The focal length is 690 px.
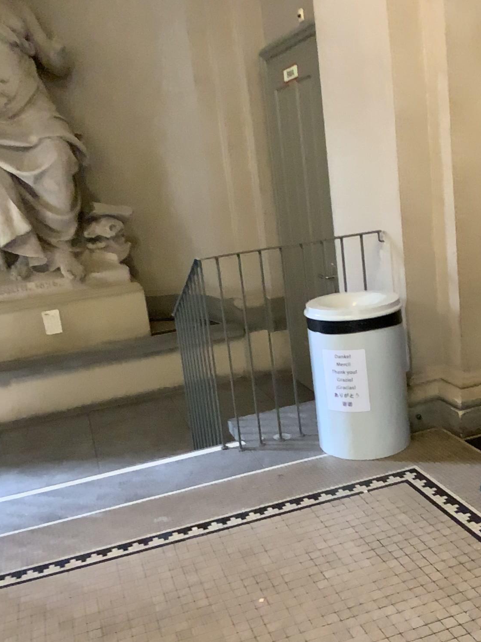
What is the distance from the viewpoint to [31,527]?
298cm

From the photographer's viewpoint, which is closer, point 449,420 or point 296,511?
point 296,511

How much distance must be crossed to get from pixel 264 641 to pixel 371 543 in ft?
2.01

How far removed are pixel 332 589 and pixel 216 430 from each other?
4.83ft

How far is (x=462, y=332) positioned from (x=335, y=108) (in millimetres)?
1352

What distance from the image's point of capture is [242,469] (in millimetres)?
3316

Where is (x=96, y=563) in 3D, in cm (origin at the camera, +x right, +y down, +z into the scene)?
(-55, 92, 266)

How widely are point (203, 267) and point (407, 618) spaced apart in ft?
6.15

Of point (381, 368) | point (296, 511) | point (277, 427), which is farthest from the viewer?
point (277, 427)

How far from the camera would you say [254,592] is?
2.33 metres

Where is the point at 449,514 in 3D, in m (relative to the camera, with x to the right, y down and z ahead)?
(0.80, 0.74, 2.63)

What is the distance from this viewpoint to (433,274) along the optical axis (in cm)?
334

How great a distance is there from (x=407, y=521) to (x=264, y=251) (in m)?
1.48

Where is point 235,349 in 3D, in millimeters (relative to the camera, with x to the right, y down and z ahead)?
(-24, 140, 3450)

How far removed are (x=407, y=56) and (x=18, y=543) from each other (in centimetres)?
274

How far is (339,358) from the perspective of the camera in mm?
3056

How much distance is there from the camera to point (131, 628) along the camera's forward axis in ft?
7.33

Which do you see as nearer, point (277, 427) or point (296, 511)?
point (296, 511)

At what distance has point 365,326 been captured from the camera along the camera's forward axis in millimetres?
3064

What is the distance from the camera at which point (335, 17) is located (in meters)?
3.57

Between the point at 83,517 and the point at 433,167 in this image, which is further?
the point at 433,167

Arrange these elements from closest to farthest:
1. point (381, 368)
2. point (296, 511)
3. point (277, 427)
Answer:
point (296, 511) → point (381, 368) → point (277, 427)

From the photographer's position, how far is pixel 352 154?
361 centimetres
